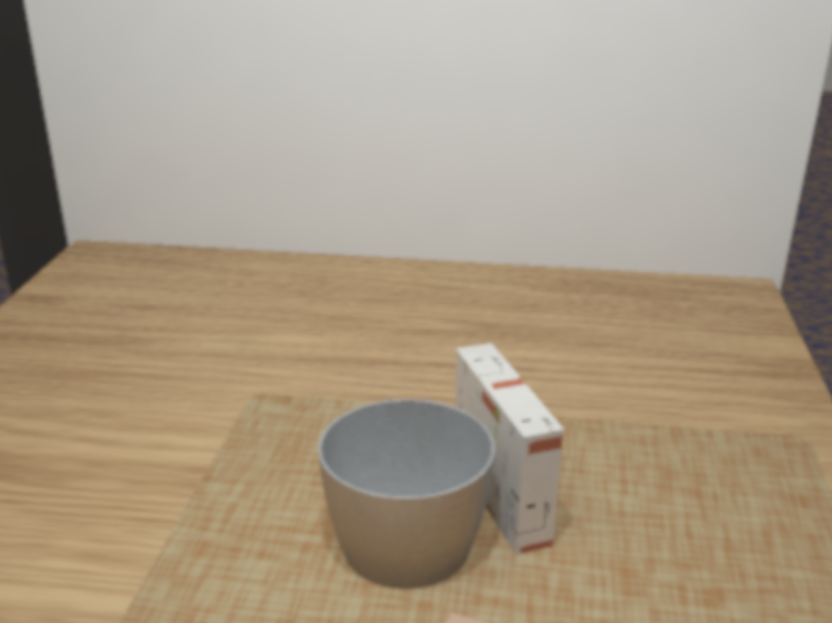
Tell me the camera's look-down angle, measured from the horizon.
26°.

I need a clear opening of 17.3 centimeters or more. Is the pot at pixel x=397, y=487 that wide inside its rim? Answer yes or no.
No.

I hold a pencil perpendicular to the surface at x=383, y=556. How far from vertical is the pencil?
79°.

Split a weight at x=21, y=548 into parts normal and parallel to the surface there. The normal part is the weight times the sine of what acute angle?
90°.

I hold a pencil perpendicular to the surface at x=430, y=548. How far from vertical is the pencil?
80°.

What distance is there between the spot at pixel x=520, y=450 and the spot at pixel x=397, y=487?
12.6 centimeters.

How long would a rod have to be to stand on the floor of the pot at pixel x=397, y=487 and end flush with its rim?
8.5 centimeters.

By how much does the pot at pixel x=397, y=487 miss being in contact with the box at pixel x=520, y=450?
1.1 centimeters.

